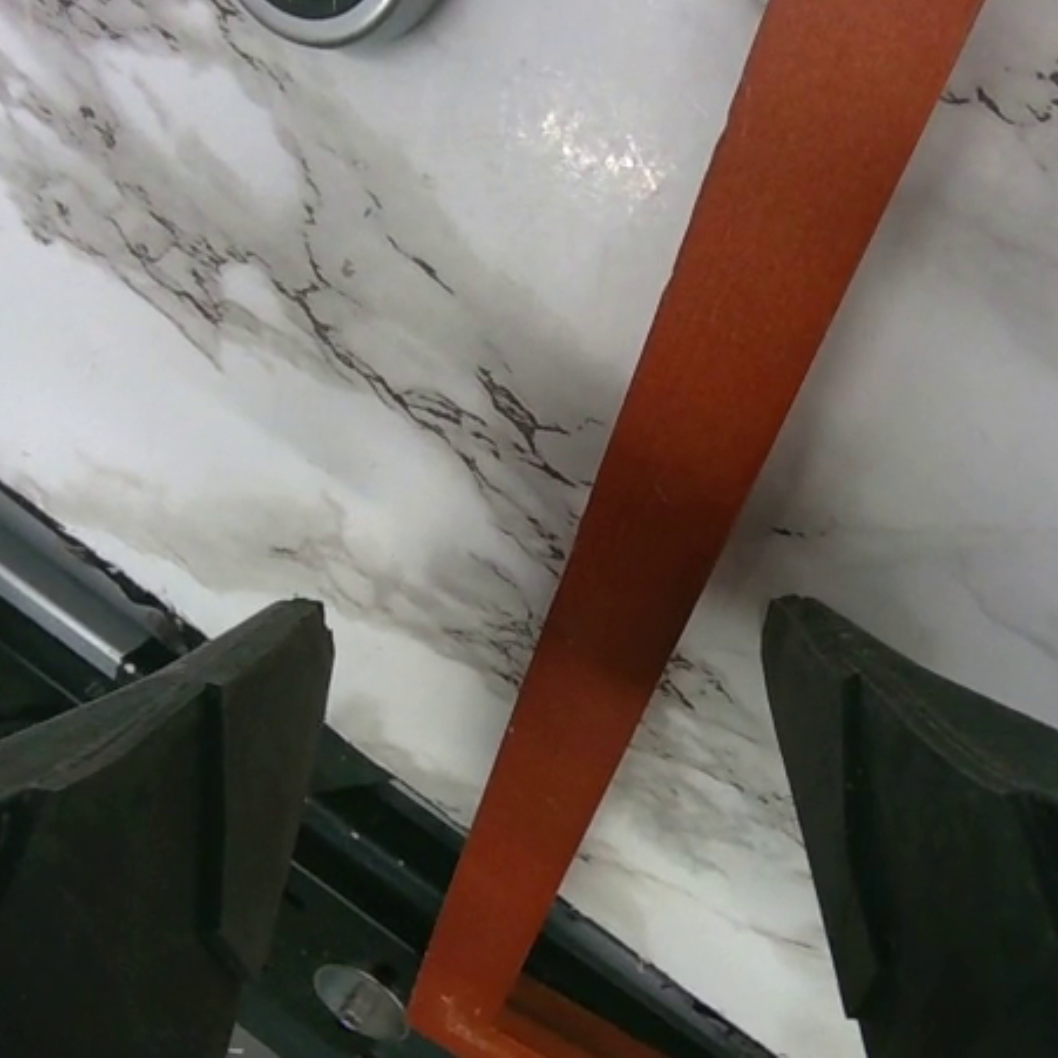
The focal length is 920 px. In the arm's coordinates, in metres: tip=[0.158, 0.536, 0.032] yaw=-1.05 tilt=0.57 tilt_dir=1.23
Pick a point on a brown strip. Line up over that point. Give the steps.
Brown strip: at (869, 15)
Spot straight below the gripper: (548, 621)
Error right in the image ≈ 0.040 m
Error up in the image ≈ 0.086 m
Image right, in the arm's axes = (cos(yaw), sin(yaw)) = (cos(-1.05), sin(-1.05)) = (0.498, -0.867)
Image up, in the arm's axes = (-sin(yaw), cos(yaw)) = (0.867, 0.498)
Move = error right · image right + error up · image up = 0.040 · (0.498, -0.867) + 0.086 · (0.867, 0.498) = (0.094, 0.008) m
Goal = tip + move = (0.158, 0.536) + (0.094, 0.008) = (0.252, 0.544) m
Distance to move = √(0.094² + 0.008²) = 0.094 m
Lined up before the move (within 0.02 m)? 0.094 ≥ 0.02, so no
